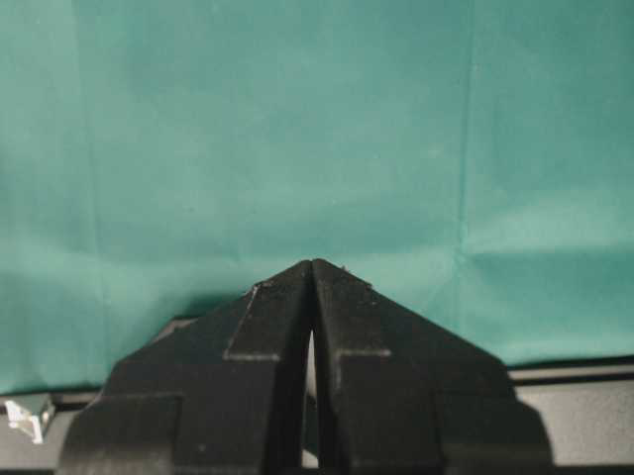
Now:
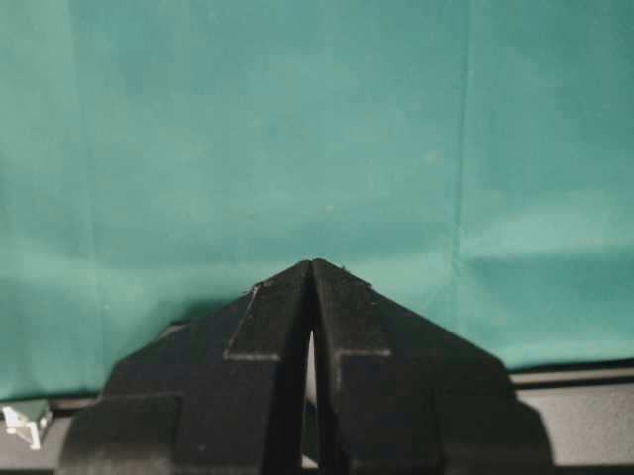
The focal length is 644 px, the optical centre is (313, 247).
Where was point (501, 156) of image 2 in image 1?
[505, 152]
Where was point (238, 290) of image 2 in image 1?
[239, 288]
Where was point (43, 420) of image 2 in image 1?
[45, 414]
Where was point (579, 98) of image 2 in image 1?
[583, 94]
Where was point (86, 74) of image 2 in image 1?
[88, 68]
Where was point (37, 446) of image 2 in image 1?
[39, 441]
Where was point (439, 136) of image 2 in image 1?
[442, 131]
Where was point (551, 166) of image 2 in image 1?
[554, 163]
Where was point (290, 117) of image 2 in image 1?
[293, 112]
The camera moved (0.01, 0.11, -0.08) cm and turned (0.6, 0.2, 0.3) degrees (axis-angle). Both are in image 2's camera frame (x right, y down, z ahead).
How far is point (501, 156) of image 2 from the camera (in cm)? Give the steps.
In image 1: (505, 152)
Lens distortion: small
With the camera's turn undone = (505, 152) rotated by (-0.6, -0.2, -0.3) degrees = (502, 158)
Shift in y = 158 - 156 = 2 px, too small to triangulate
Depth by eye ≈ 37.8 cm
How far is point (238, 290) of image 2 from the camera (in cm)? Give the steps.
In image 1: (239, 288)
Lens distortion: small
With the camera's turn undone = (239, 288) rotated by (-0.6, -0.2, -0.3) degrees = (237, 295)
Shift in y = 295 - 290 = 5 px, too small to triangulate
Depth by eye ≈ 39.2 cm
